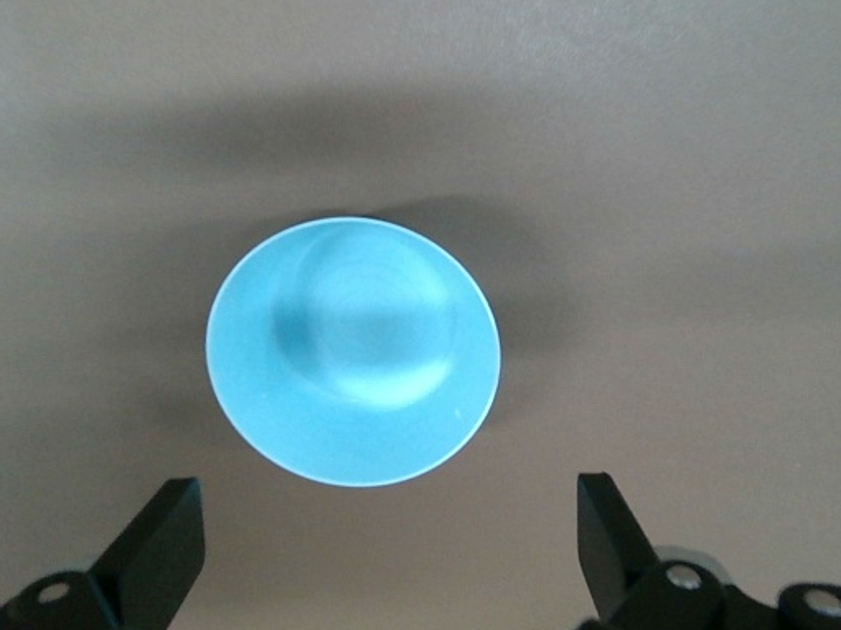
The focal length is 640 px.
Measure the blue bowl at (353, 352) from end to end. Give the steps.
True size ≈ 12.3 cm
Opposite edges: (206, 352), (500, 352)
Size in pixels = 500 - 206 = 294 px
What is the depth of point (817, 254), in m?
0.29
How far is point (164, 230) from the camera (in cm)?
29.5
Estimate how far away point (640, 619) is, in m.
0.09
